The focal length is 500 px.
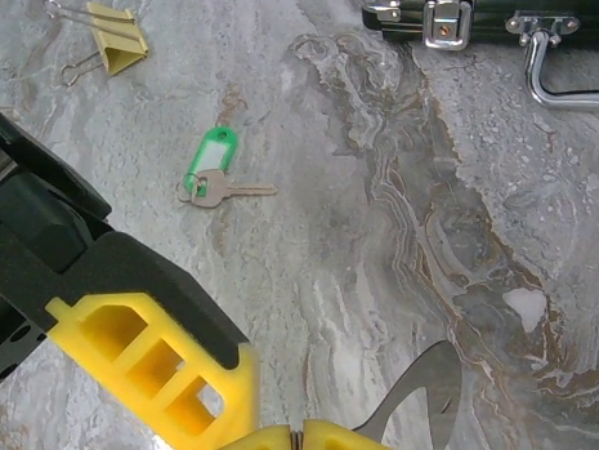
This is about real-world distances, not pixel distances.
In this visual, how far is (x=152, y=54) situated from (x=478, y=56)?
224 millimetres

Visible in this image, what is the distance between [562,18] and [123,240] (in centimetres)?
26.3

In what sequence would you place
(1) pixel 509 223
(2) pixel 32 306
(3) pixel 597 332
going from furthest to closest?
1. (1) pixel 509 223
2. (3) pixel 597 332
3. (2) pixel 32 306

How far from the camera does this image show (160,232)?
30.5 centimetres

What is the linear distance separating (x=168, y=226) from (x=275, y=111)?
0.099 meters

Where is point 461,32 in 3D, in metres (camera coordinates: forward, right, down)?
(0.290, 0.091, -0.107)

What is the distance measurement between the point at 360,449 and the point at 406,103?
10.22 inches

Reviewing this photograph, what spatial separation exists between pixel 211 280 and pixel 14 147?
0.184 meters

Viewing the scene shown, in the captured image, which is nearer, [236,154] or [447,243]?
[447,243]

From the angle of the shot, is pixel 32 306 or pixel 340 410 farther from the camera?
pixel 340 410

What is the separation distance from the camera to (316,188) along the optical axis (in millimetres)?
295

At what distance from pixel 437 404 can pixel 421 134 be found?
150 mm

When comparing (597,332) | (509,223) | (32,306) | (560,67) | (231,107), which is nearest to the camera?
(32,306)

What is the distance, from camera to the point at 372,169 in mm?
292

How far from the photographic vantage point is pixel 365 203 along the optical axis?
28.4cm

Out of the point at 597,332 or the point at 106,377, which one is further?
the point at 597,332

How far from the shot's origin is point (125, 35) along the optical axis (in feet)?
1.214

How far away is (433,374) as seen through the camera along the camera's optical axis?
237mm

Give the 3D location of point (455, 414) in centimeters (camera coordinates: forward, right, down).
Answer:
(22.7, 7.2, 8.8)

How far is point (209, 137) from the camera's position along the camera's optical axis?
0.325 metres

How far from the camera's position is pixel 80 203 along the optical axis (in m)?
0.125

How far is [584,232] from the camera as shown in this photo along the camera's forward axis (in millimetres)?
252

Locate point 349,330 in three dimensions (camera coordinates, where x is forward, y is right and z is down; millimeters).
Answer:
(255, 26, 54)
